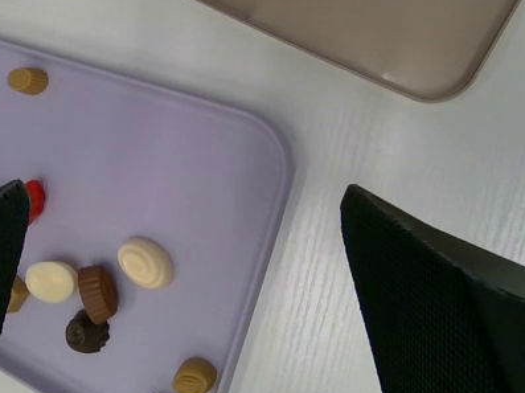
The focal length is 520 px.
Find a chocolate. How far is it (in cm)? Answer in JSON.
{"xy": [86, 335], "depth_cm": 32.8}
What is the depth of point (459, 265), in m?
0.088
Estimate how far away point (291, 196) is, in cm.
30.1
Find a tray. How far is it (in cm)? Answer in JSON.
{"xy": [132, 156], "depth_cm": 33.9}
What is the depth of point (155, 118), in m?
0.335
